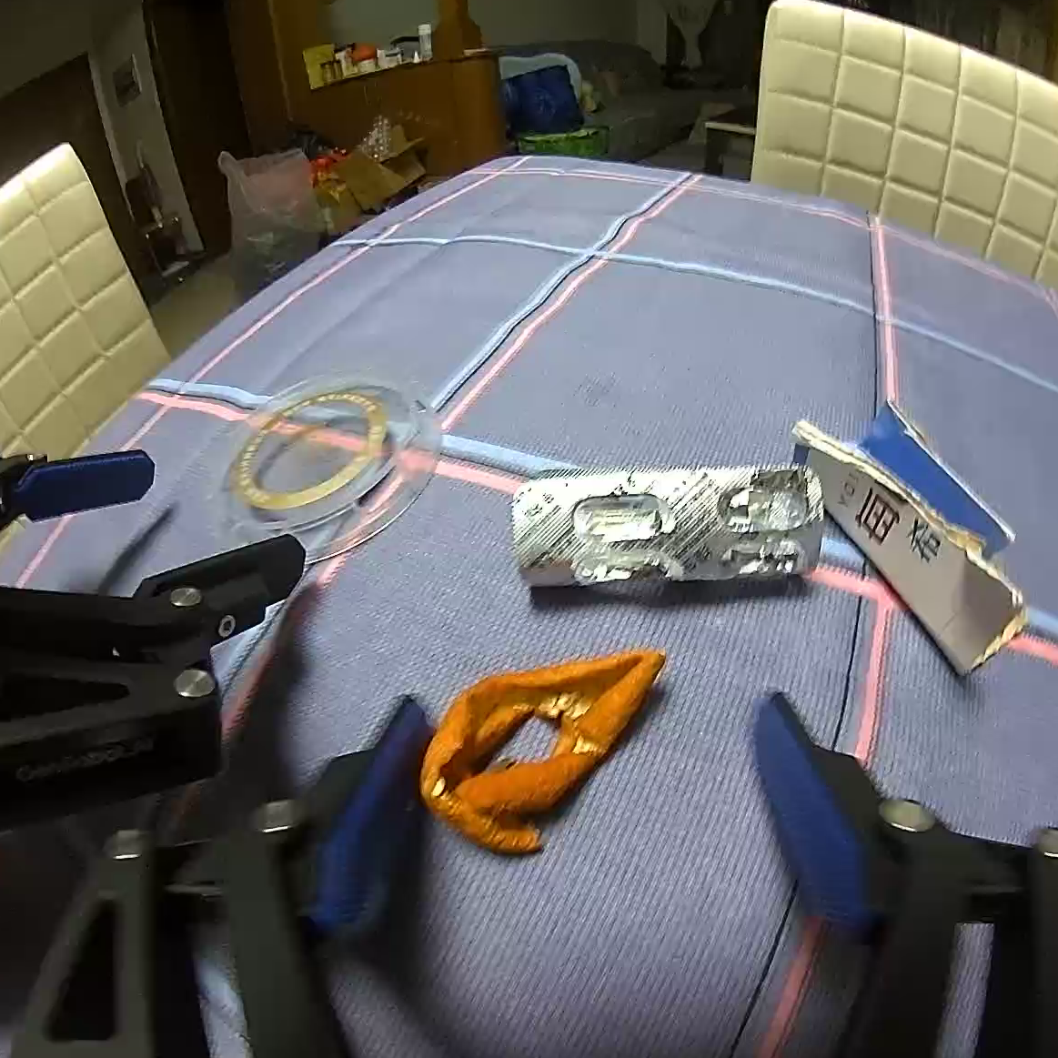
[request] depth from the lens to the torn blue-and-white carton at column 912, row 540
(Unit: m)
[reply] I'd say 0.128 meters.
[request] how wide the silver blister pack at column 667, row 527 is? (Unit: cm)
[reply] Somewhere near 2.7 centimeters.
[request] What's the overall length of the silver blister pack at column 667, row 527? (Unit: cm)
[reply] Around 7.5 centimeters, longest side.
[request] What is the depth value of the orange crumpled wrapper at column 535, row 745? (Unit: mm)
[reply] It's roughly 121 millimeters from the lens.
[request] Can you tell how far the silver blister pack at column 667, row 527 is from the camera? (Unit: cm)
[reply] About 12.8 centimeters.
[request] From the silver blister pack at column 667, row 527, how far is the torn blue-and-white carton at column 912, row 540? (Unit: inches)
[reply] Close to 2.6 inches.
